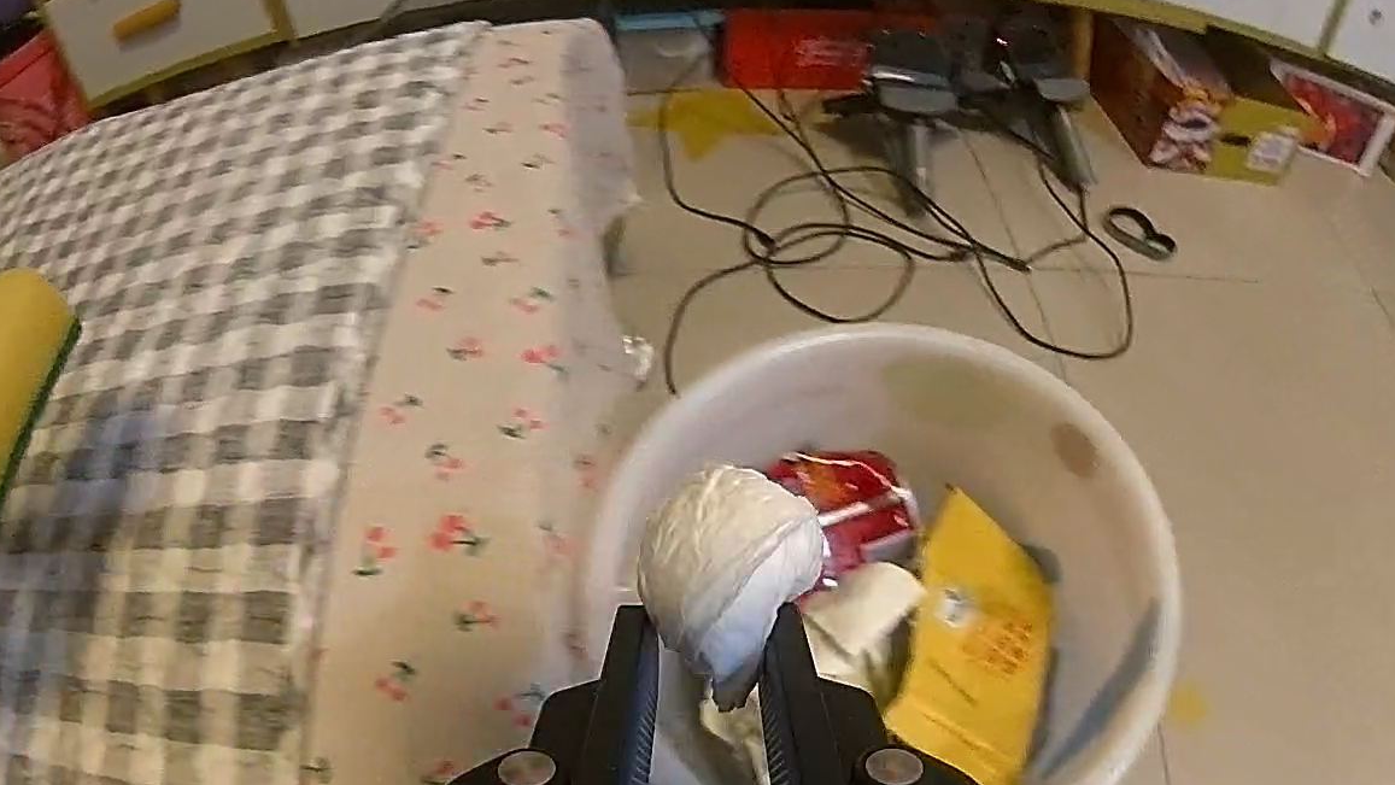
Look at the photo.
would the white tissue @ (734, 546) be more than 5.3 cm across
No.
